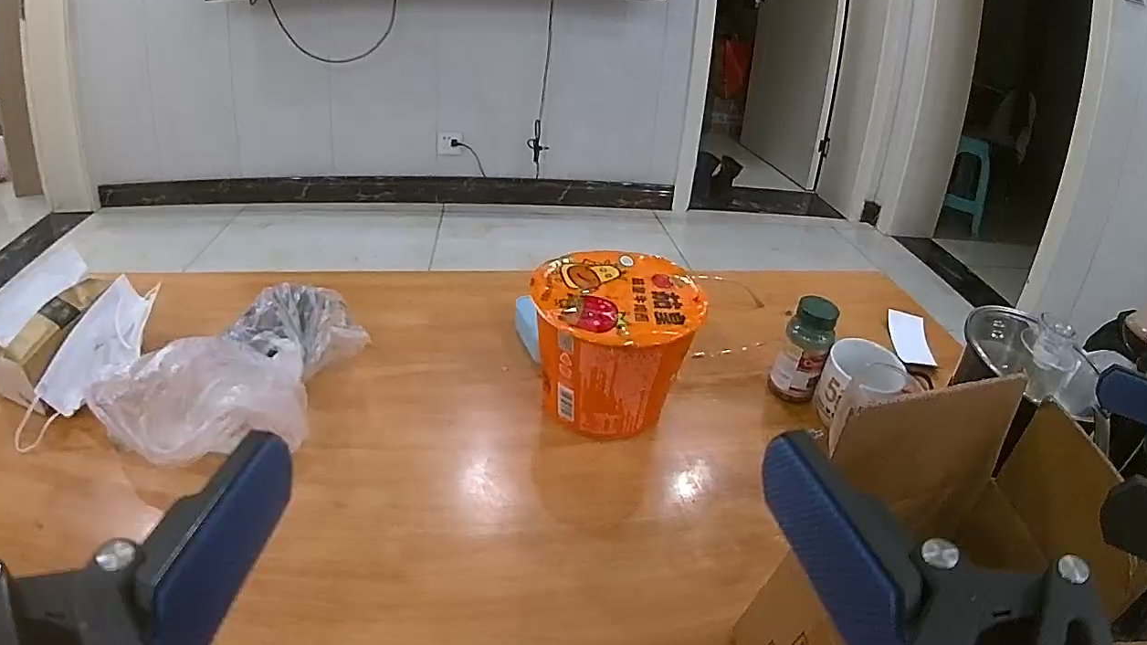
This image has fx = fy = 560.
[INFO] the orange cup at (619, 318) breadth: 113 mm
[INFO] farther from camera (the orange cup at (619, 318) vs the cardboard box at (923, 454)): the orange cup
